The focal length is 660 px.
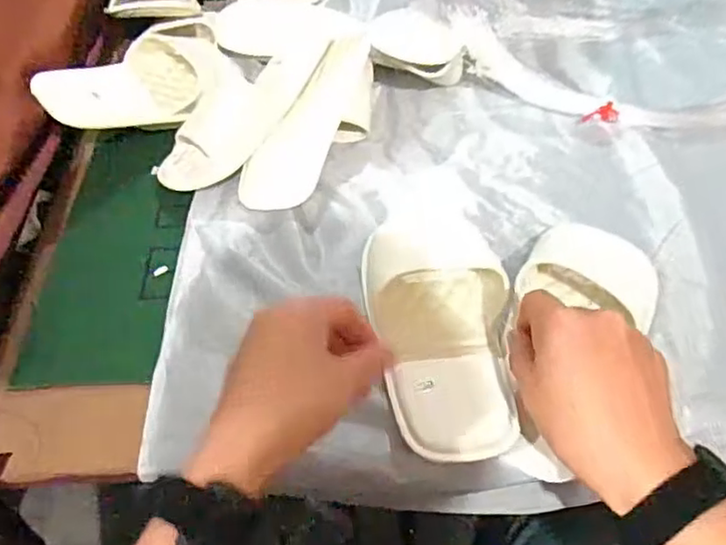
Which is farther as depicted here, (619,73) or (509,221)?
(619,73)

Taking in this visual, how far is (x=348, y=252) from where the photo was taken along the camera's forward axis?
1.786 feet

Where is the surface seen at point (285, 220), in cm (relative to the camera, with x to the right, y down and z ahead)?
(-6.8, -4.6, 57.2)

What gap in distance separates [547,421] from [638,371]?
0.178 feet

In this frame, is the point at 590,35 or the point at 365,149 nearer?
the point at 365,149

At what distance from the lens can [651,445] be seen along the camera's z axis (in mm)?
335

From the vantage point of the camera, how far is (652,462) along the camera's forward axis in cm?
33.1

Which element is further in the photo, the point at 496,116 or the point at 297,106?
the point at 496,116

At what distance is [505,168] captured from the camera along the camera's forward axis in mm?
641

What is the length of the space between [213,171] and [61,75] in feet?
0.549

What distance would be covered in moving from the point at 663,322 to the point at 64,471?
43.4 centimetres

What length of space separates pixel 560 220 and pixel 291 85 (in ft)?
0.927

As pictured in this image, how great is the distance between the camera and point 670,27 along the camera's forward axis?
83.8 centimetres

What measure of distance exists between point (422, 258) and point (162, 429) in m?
0.239

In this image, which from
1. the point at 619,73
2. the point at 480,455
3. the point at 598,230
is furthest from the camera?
the point at 619,73

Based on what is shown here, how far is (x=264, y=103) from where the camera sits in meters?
0.623

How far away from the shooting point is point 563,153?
2.144ft

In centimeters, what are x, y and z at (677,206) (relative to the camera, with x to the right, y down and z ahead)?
(27.4, -5.8, 59.4)

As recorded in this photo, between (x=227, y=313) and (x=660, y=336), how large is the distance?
316 mm

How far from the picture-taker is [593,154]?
2.131 ft

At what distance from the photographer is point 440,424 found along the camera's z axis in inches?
16.40

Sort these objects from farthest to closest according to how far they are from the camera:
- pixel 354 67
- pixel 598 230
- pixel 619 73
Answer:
pixel 619 73
pixel 354 67
pixel 598 230

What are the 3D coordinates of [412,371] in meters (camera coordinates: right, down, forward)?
(0.033, 0.067, 0.449)
